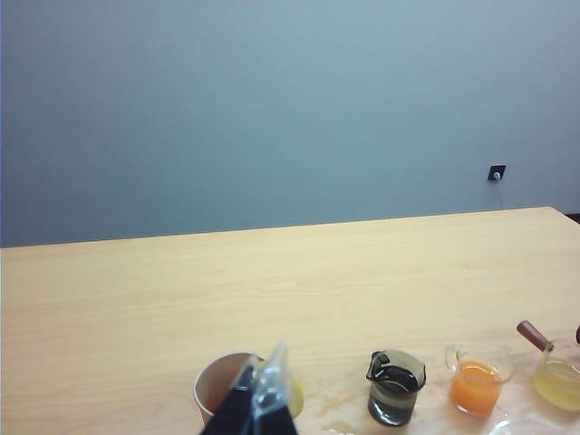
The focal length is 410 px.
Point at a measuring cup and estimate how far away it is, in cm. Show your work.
Location: (395, 373)
Opposite edges: (369, 380), (416, 395)
Span in the image = sqrt((416 - 369)**2 + (395 - 380)**2) = 49 px
Real span ~ 5.0 cm
Depth = focal length * real span / span in the image = 410 * 5.0 / 49 = 41.8 cm
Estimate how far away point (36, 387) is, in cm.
47.6
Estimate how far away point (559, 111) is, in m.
2.141
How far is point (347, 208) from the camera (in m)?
2.079
